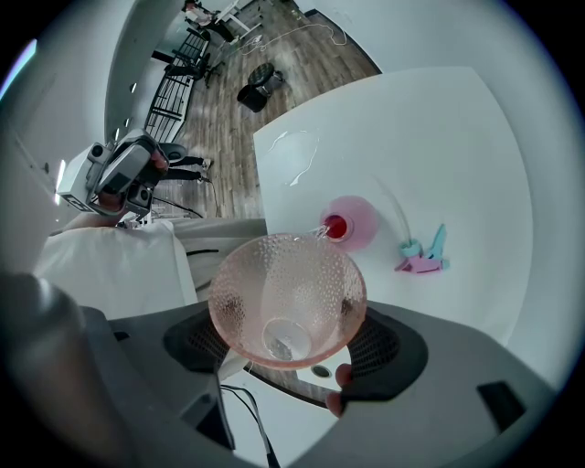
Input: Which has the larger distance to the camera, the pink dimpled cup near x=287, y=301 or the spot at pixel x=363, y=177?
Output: The spot at pixel x=363, y=177
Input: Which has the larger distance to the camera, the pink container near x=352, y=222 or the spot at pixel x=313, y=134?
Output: The spot at pixel x=313, y=134
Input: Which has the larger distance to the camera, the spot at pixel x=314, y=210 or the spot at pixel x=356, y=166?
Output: The spot at pixel x=314, y=210
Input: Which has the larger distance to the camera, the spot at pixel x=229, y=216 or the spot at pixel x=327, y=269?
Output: The spot at pixel x=229, y=216
